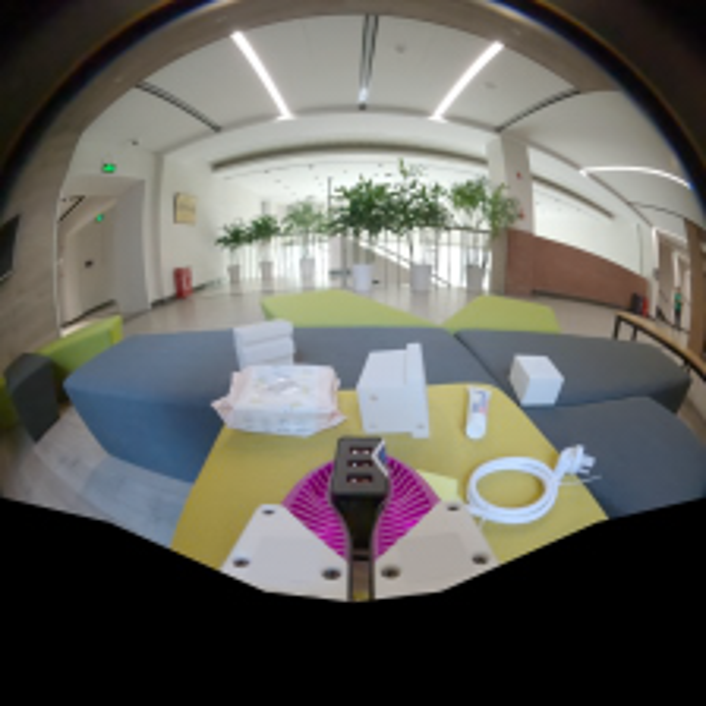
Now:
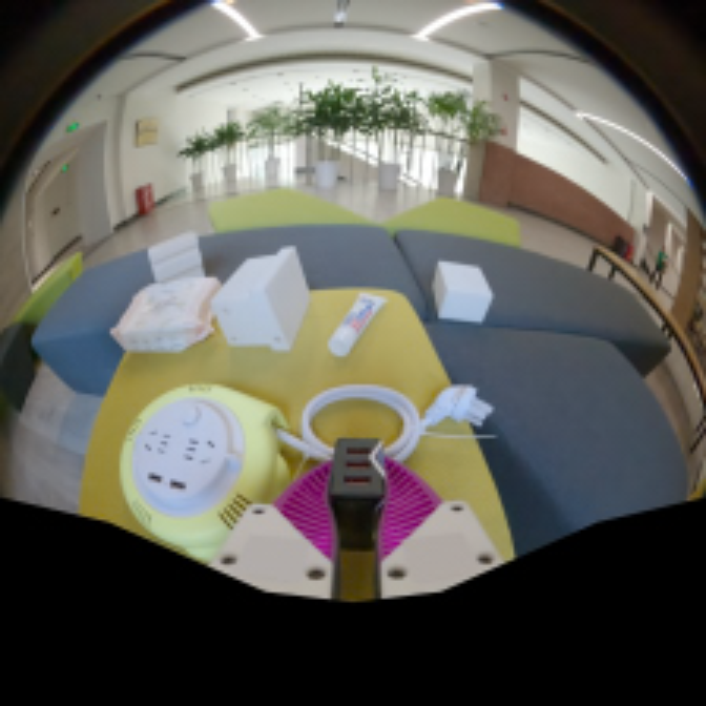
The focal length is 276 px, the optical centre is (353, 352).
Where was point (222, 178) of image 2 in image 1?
[259, 273]
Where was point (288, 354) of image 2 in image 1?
[428, 440]
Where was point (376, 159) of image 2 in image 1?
[407, 260]
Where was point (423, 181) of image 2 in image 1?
[452, 280]
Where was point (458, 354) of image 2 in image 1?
[546, 431]
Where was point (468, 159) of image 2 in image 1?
[492, 251]
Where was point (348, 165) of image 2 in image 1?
[382, 268]
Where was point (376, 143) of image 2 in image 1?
[407, 243]
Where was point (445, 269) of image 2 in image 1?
[523, 361]
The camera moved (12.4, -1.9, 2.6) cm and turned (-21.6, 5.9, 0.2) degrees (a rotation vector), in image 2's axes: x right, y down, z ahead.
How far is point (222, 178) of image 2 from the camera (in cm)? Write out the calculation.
Same point in image 1: (259, 273)
Lens distortion: too large to triangulate
Depth by eye ≈ 428.8 cm
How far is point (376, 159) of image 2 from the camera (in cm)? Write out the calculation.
Same point in image 1: (407, 260)
Lens distortion: too large to triangulate
Depth by eye ≈ 377.3 cm
